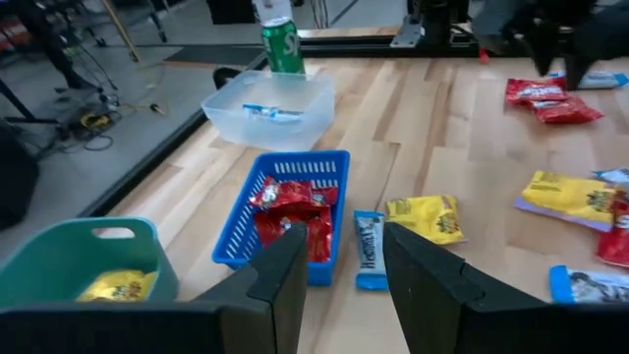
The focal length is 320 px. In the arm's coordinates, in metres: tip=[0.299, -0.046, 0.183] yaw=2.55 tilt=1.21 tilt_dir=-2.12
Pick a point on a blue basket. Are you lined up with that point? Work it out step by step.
Blue basket: at (294, 212)
Going straight down, the gripper lands: below the image
Gap right in the image ≈ -0.054 m
Gap up in the image ≈ 0.163 m
Image right, in the arm's axes = (cos(yaw), sin(yaw)) = (cos(2.55), sin(2.55)) = (-0.830, 0.558)
Image up, in the arm's axes = (-sin(yaw), cos(yaw)) = (-0.558, -0.830)
Move = gap right × image right + gap up × image up = -0.054 × (-0.830, 0.558) + 0.163 × (-0.558, -0.830) = (-0.046, -0.165) m
New position = tip + move = (0.299, -0.046) + (-0.046, -0.165) = (0.253, -0.211) m
Distance to move = √((-0.046)² + (-0.165)²) = 0.171 m
Lined up (within 0.02 m)? 0.171 ≥ 0.02, so no
